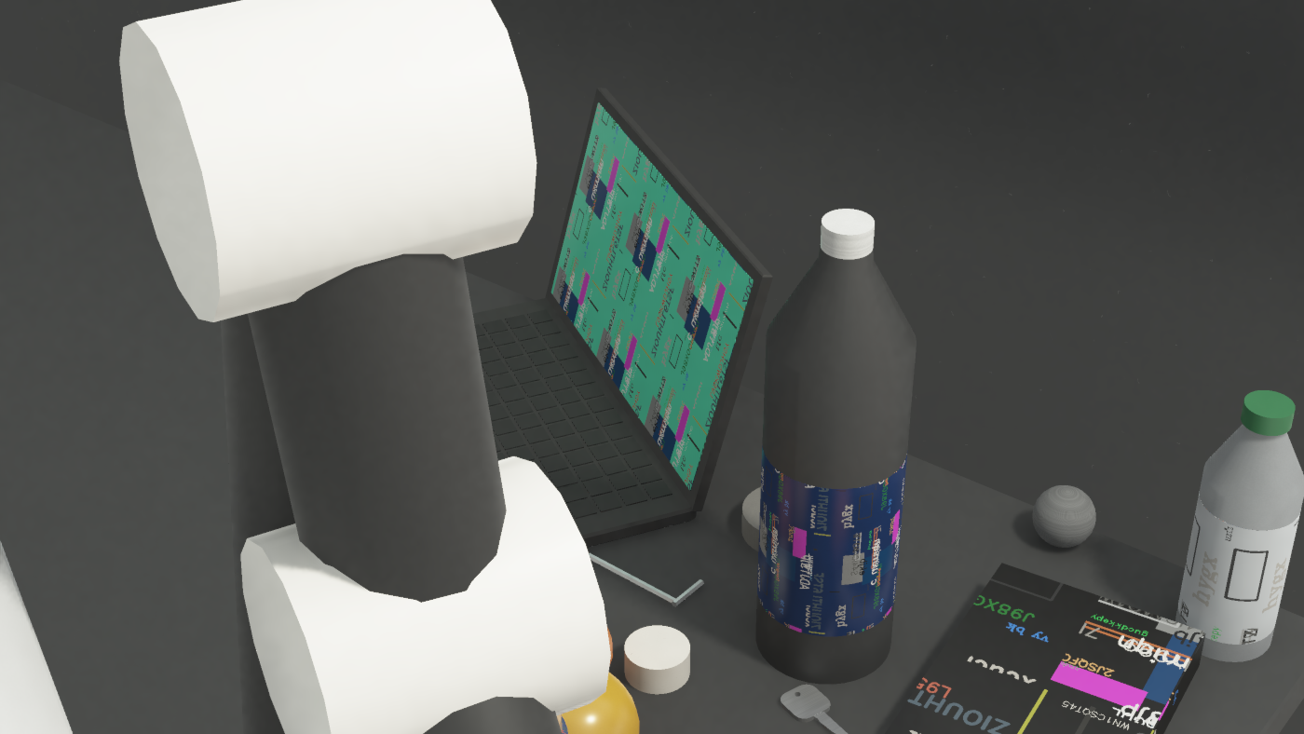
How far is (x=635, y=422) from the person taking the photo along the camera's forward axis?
4.878 ft

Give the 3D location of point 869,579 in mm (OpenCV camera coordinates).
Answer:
(133, 130, 1234)

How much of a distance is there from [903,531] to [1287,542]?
26.9 centimetres

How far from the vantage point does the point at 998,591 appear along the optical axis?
1.304 m

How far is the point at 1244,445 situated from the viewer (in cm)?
122.2

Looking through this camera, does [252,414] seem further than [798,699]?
No

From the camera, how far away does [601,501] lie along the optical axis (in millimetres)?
1410

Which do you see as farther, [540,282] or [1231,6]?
[540,282]

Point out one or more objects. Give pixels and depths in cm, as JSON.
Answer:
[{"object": "hex key", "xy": [645, 585], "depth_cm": 134.8}, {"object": "cap", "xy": [657, 659], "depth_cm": 126.2}]

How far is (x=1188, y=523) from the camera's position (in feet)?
5.492

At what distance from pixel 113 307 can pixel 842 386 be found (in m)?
0.746

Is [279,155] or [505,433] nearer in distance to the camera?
[279,155]

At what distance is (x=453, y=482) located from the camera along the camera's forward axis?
26.74 inches

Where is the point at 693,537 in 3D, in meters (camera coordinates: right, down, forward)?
(0.029, 0.119, 1.397)

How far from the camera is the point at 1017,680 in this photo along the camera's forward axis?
1235mm

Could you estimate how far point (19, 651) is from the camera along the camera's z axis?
2.284 ft

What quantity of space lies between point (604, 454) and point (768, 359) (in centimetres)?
30.6

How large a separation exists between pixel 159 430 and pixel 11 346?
7.20 inches
